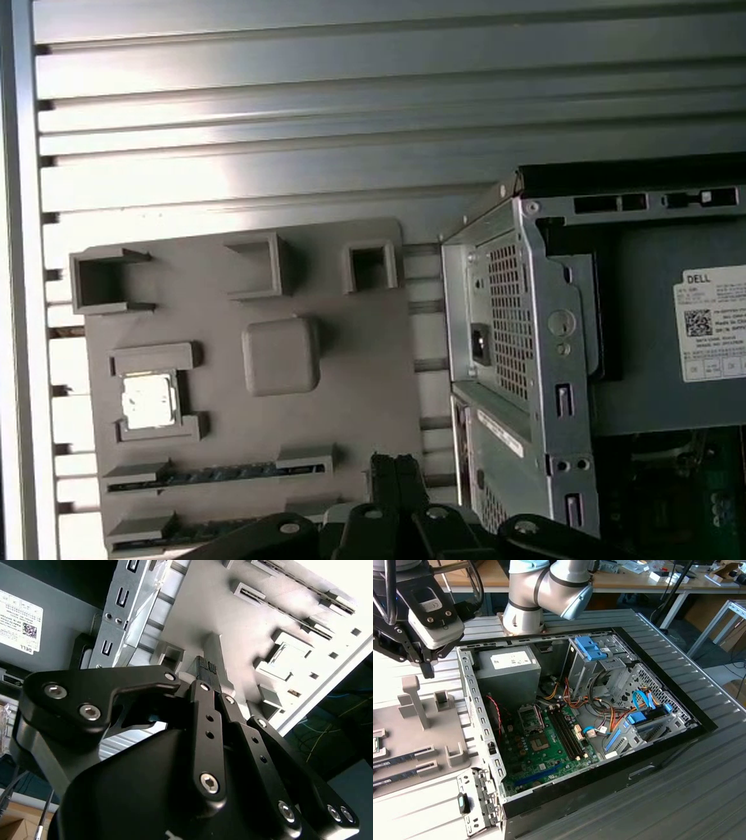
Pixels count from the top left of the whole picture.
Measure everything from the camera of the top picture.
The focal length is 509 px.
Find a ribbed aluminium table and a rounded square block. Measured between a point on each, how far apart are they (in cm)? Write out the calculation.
Ribbed aluminium table: at (335, 99), depth ≈ 35.6 cm
Rounded square block: at (282, 353), depth ≈ 20.3 cm
Difference in the image plane ≈ 15.8 cm
Depth difference = 35.6 - 20.3 = 15.3 cm
Distance = √(difference in the image plane² + depth difference²) = √(15.8² + 15.3²) = 22.0 cm
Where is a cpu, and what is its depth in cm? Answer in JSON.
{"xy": [148, 398], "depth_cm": 32.7}
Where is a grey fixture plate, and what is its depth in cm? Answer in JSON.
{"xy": [207, 311], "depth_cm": 34.2}
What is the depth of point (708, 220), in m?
0.190
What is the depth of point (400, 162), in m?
0.354
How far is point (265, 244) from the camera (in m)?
0.321
